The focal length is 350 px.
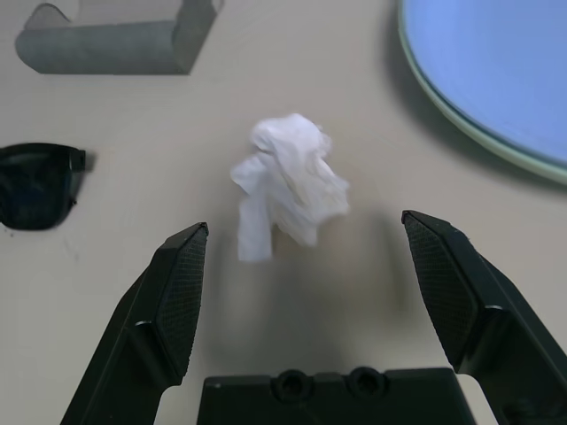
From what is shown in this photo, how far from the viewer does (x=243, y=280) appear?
155mm

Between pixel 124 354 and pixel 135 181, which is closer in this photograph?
pixel 124 354

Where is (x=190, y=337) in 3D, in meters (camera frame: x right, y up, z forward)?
(-0.025, -0.036, 0.100)

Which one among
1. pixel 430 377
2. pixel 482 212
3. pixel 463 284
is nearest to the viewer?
pixel 430 377

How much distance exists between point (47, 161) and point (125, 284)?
0.321 feet

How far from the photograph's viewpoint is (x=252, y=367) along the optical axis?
0.451ft

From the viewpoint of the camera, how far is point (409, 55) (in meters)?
0.17

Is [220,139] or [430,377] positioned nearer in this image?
[430,377]

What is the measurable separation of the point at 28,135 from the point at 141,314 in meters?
0.26

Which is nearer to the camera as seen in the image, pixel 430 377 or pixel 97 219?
pixel 430 377

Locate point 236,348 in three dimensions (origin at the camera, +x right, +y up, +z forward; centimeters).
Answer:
(-1.8, -5.6, 14.3)

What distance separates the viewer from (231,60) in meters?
0.22

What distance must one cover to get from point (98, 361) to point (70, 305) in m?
0.13

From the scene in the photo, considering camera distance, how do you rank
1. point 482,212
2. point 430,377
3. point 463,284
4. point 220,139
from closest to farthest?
point 430,377 < point 463,284 < point 482,212 < point 220,139

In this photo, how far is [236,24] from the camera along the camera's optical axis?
233mm

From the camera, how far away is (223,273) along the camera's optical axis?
6.28 inches

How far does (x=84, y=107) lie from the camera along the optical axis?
0.26 m

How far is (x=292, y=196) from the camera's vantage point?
0.15m

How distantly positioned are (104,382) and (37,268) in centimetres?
16.9

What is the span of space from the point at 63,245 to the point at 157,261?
0.453ft

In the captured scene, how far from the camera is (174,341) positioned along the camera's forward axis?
0.287ft

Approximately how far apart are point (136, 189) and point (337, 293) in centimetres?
13.1

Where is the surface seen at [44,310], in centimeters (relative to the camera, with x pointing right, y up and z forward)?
(-12.4, -5.2, 18.4)
